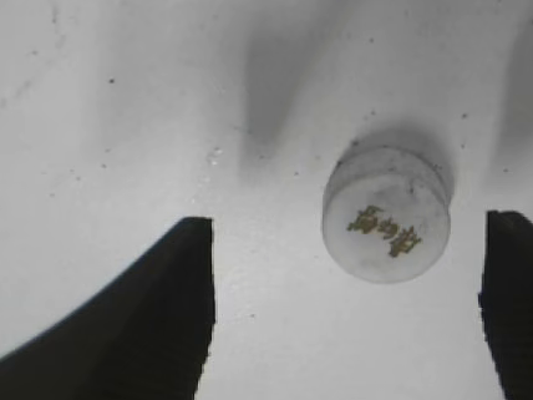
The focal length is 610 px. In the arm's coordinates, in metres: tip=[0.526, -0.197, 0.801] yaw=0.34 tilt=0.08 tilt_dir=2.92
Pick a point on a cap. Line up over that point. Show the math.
Cap: at (386, 214)
Spot straight below the gripper: (353, 229)
Gap right in the image ≈ 0.007 m
Gap up in the image ≈ 0.004 m
Image right, in the arm's axes = (cos(yaw), sin(yaw)) = (cos(0.34), sin(0.34)) = (0.943, 0.333)
Image up, in the arm's axes = (-sin(yaw), cos(yaw)) = (-0.333, 0.943)
Move = gap right × image right + gap up × image up = 0.007 × (0.943, 0.333) + 0.004 × (-0.333, 0.943) = (0.005, 0.006) m
New position = tip + move = (0.526, -0.197) + (0.005, 0.006) = (0.531, -0.191) m
Length of the move = √(0.005² + 0.006²) = 0.008 m
Already lined up (within 0.02 m)? 0.008 < 0.02, so yes
